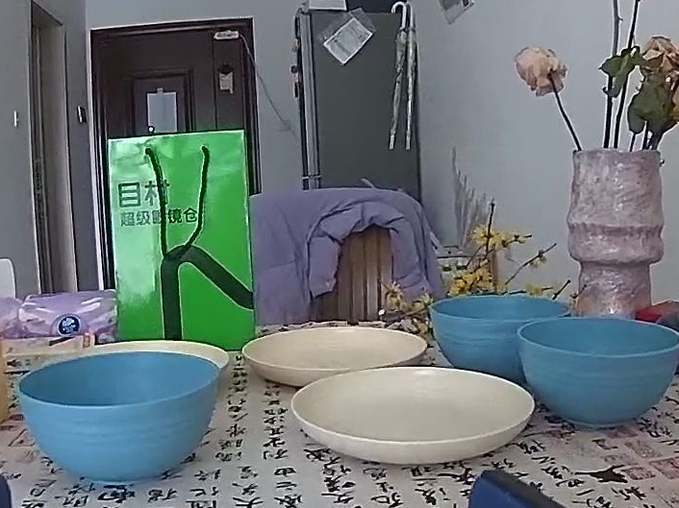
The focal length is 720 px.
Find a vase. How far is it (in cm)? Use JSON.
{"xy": [616, 186], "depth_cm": 80.4}
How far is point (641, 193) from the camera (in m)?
0.80
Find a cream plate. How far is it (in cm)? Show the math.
Pixel: (407, 416)
Endpoints: (293, 416), (530, 416)
Size in the image = 530 − 293 = 237 px
Actual size ≈ 18.8 cm
Depth = focal length × actual size ÷ size in the image = 720 × 18.8 ÷ 237 = 57.1 cm
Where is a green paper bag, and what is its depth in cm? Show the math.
Pixel: (178, 195)
Endpoints: (113, 245), (249, 239)
Size in the image = √((249 − 113)² + (245 − 239)²) = 136 px
Actual size ≈ 16.5 cm
Depth = focal length × actual size ÷ size in the image = 720 × 16.5 ÷ 136 = 87.4 cm
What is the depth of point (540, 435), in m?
0.53
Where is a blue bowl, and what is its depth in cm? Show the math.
Pixel: (124, 416)
Endpoints: (24, 417), (211, 417)
Size in the image = 211 − 24 = 187 px
Actual size ≈ 12.5 cm
Depth = focal length × actual size ÷ size in the image = 720 × 12.5 ÷ 187 = 48.1 cm
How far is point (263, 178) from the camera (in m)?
5.02
